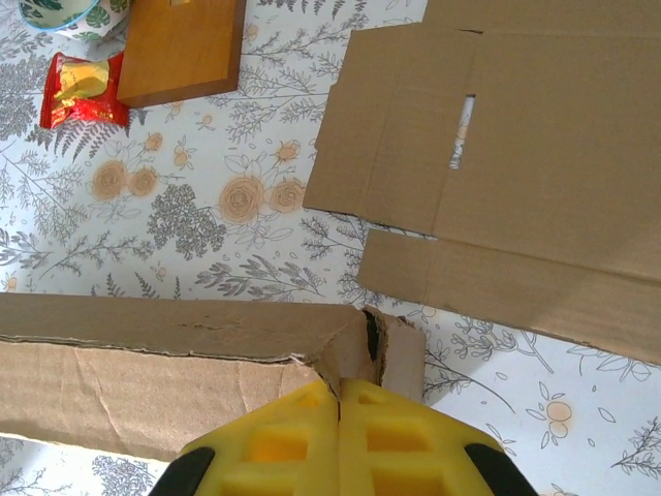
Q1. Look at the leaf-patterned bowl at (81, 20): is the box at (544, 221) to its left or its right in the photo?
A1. Right.

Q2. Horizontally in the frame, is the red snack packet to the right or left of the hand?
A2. Left.

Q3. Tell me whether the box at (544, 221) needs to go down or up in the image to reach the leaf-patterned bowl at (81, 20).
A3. Up.

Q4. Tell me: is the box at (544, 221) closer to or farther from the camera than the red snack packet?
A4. Closer.

